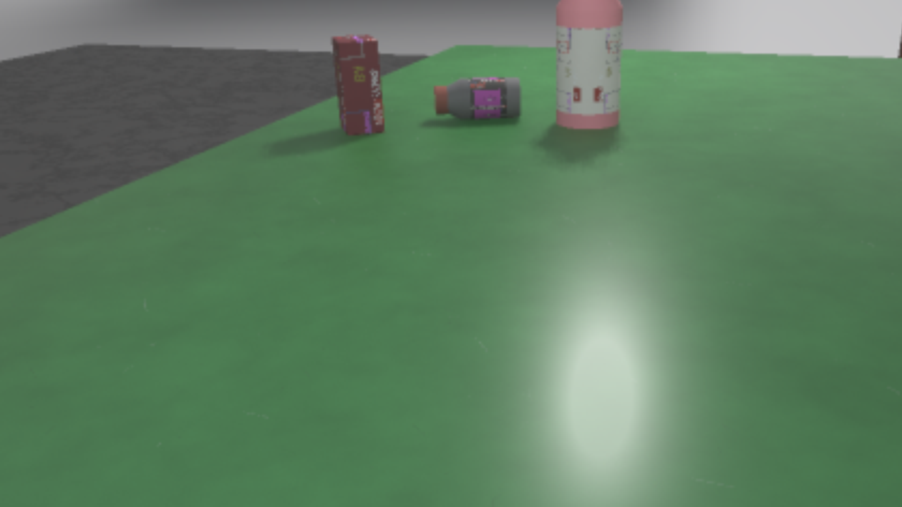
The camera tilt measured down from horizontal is 21 deg.
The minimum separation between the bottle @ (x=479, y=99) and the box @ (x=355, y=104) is 6.0 centimetres.
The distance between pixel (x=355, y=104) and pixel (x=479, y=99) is 13.1 centimetres.
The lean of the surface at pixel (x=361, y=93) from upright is 0 deg.
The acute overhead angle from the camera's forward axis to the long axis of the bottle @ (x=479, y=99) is 88 deg.
